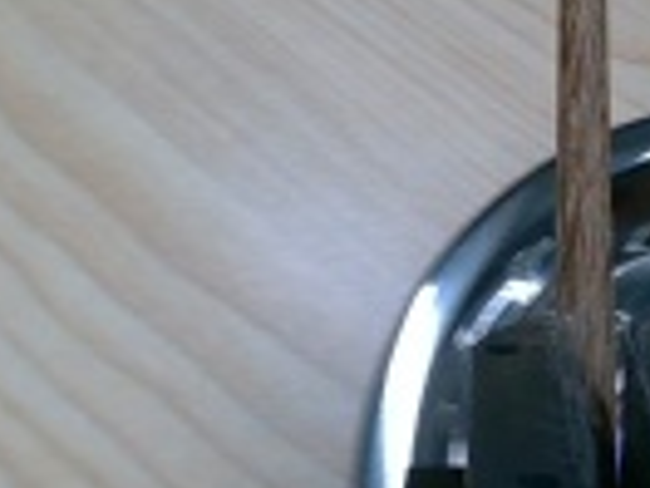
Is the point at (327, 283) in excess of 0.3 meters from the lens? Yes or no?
no
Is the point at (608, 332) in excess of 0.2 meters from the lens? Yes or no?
no
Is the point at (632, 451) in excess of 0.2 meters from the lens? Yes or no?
no
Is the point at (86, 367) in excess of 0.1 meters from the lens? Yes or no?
yes
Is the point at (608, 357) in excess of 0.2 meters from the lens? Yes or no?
no
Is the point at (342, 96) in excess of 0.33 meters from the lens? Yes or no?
no
